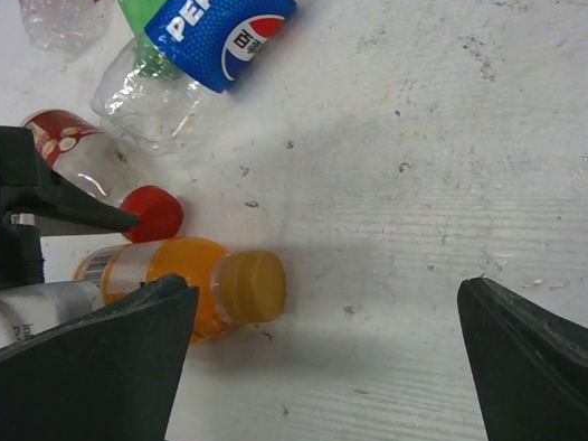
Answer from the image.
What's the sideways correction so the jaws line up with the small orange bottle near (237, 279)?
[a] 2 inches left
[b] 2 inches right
[a]
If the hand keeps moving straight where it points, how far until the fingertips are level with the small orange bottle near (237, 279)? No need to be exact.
2 inches
